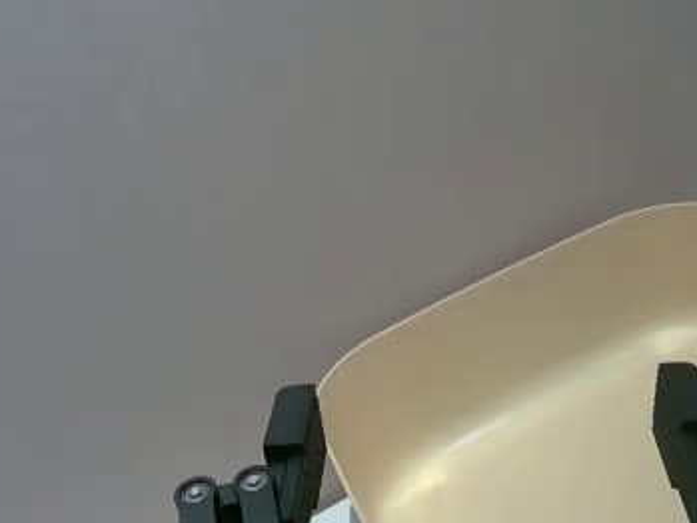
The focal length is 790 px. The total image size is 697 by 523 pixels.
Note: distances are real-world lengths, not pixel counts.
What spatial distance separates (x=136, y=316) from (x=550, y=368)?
213 millimetres

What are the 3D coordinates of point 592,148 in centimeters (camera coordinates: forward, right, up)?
(42.6, 13.6, 6.3)

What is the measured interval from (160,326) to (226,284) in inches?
1.34

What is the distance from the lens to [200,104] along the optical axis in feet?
1.148

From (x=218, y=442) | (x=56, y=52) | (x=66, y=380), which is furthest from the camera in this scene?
(x=218, y=442)

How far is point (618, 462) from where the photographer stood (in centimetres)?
36.1

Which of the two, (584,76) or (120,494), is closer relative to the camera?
(120,494)

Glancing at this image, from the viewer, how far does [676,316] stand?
0.432 meters

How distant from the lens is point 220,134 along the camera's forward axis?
0.356 meters

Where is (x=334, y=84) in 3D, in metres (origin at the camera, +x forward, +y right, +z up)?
(0.368, -0.006, 0.082)

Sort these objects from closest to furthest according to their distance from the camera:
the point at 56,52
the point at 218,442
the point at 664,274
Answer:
the point at 56,52
the point at 218,442
the point at 664,274

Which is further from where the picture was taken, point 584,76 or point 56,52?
point 584,76

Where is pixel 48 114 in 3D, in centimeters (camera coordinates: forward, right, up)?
(33.1, -11.9, 5.9)

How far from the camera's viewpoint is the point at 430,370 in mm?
403

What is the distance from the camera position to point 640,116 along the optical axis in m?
0.433

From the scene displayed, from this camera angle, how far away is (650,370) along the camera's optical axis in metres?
0.416

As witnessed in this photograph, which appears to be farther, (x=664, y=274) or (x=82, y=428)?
(x=664, y=274)

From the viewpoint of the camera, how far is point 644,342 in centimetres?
43.1

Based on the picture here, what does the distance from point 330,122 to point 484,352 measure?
0.471 feet

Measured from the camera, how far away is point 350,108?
37.4 centimetres

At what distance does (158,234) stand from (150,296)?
2.8 centimetres

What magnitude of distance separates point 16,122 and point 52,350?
9.6 centimetres

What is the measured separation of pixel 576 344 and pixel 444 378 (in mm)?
80
